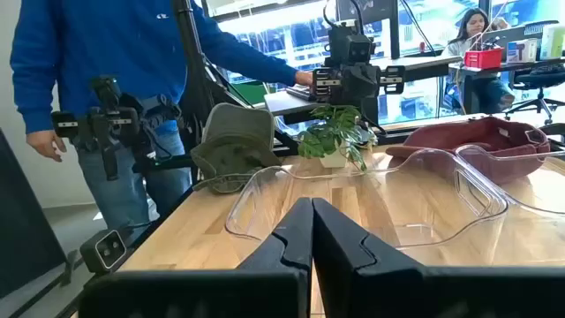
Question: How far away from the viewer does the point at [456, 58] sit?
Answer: I'd estimate 45.2 inches.

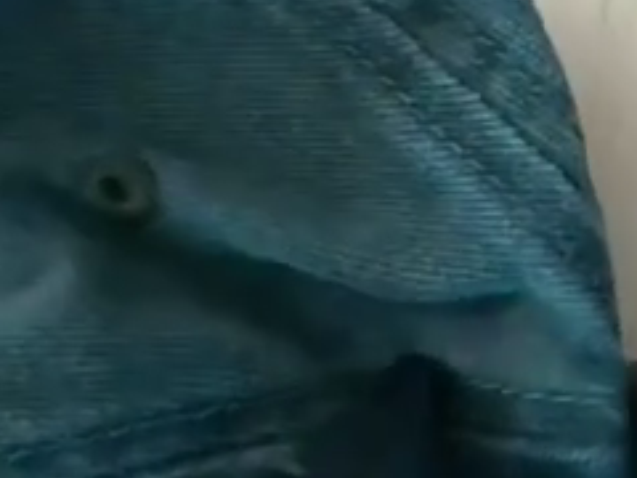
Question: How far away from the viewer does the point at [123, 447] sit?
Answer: I'd estimate 4.4 inches.

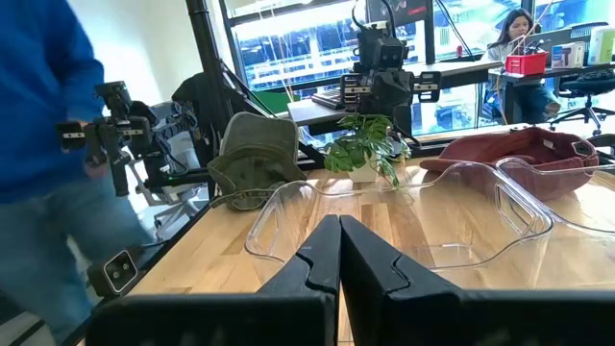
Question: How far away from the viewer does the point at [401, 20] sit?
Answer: I'd estimate 50.2 inches.

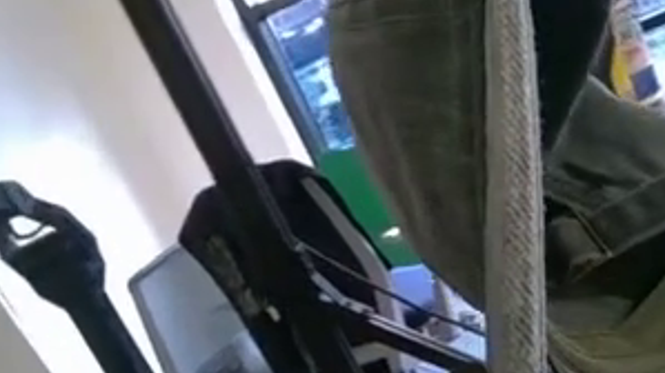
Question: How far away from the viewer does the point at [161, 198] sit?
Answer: I'd estimate 150.1 inches.

